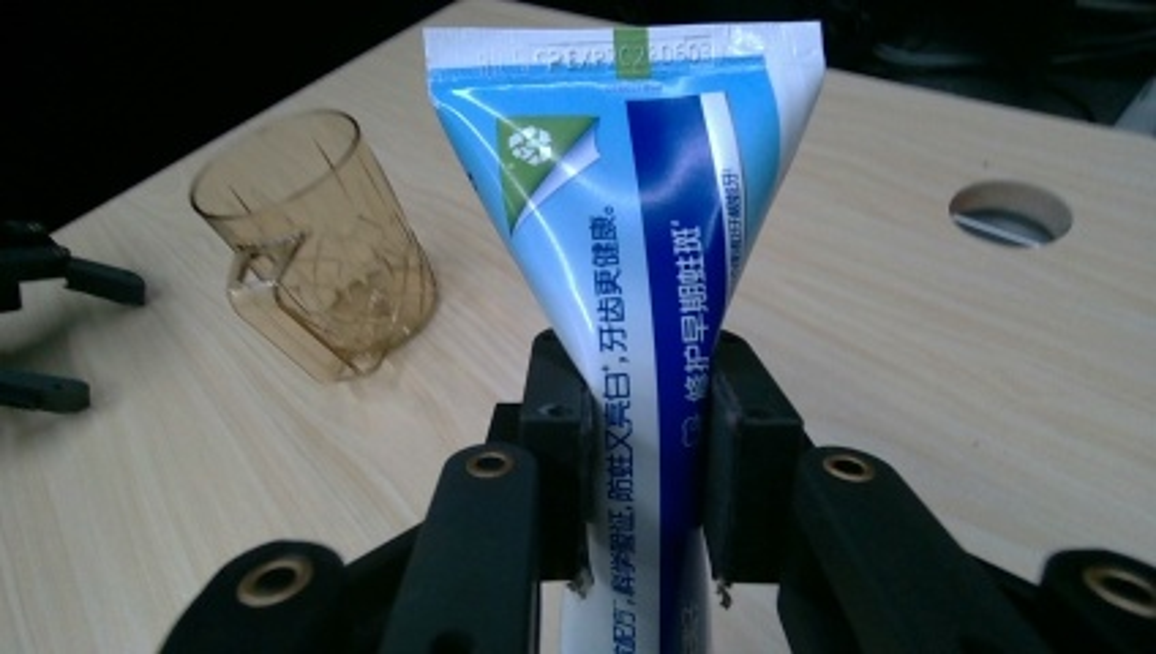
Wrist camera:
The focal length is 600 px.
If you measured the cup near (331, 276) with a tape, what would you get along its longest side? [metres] The maximum extent of the cup near (331, 276) is roughly 0.125 metres.
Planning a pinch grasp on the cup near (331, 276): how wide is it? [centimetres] The span of the cup near (331, 276) from edge to edge is 8.2 centimetres.
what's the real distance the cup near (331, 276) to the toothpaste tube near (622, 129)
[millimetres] The estimated distance from the toothpaste tube near (622, 129) to the cup near (331, 276) is 208 millimetres.
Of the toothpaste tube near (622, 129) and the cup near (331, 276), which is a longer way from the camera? In this photo, of the toothpaste tube near (622, 129) and the cup near (331, 276), the more distant one is the cup.
